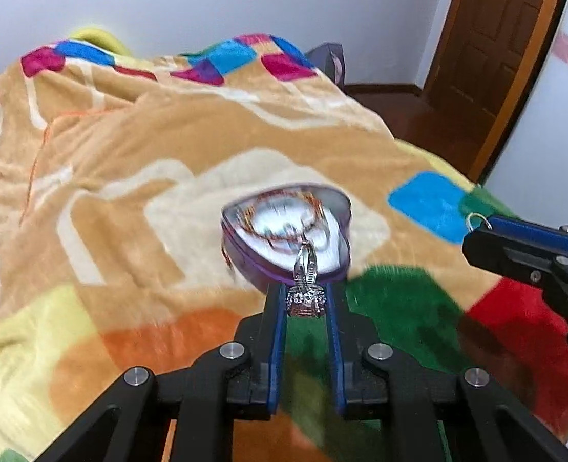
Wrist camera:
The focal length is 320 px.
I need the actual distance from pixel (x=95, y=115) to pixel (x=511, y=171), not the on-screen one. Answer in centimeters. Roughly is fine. 133 cm
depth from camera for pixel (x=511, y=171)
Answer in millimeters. 988 mm
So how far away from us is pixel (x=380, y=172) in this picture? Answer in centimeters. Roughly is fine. 32 cm
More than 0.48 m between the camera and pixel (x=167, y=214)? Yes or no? No
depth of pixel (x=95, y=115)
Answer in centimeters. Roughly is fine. 41 cm
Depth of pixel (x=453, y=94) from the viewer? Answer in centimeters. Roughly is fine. 171 cm
